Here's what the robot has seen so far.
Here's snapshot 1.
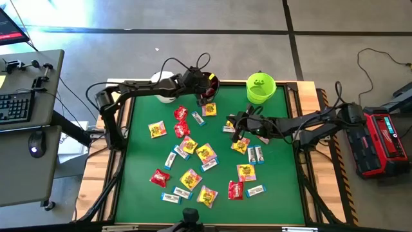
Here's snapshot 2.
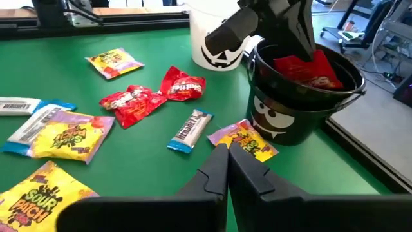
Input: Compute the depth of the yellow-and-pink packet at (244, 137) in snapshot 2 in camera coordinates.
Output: 0.306 m.
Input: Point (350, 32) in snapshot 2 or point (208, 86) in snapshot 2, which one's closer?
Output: Point (208, 86) in snapshot 2.
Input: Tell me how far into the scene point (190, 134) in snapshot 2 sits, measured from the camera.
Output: 0.302 m.
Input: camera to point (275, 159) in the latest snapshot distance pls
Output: 0.300 m.
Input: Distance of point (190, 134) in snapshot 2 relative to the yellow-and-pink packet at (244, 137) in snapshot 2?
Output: 0.079 m.
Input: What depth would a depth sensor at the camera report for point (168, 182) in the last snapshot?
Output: 0.250 m.
